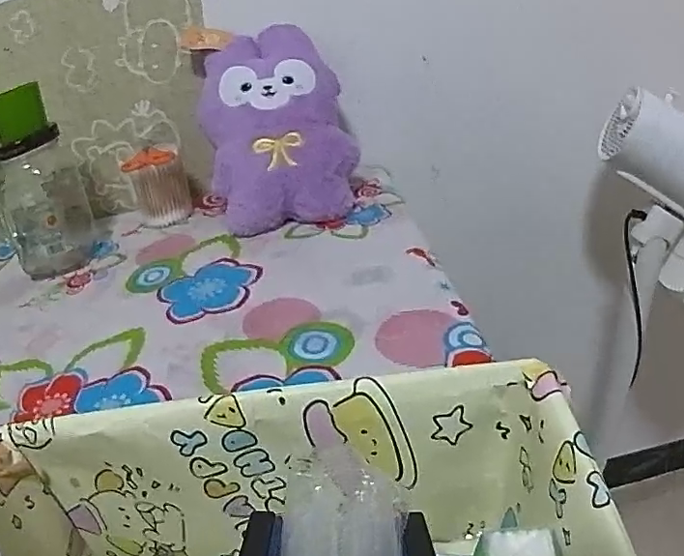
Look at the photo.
Operator: Tell me the depth offset from the spot at (x=20, y=535) to the spot at (x=219, y=173).
[a] 37.7 cm
[b] 26.1 cm
Robot: [a] 37.7 cm
Operator: Looking at this photo, what's the depth of the spot at (x=668, y=456)?
[a] 227.0 cm
[b] 106.1 cm
Robot: [b] 106.1 cm
Operator: Which is nearer to us in this shot, the spot at (x=28, y=51) or the spot at (x=209, y=273)?
[a] the spot at (x=209, y=273)
[b] the spot at (x=28, y=51)
Robot: [a] the spot at (x=209, y=273)
Operator: How far is the spot at (x=654, y=547) from where the picture was taken?
[a] 52.6 cm
[b] 95.7 cm
[c] 28.9 cm
Robot: [b] 95.7 cm
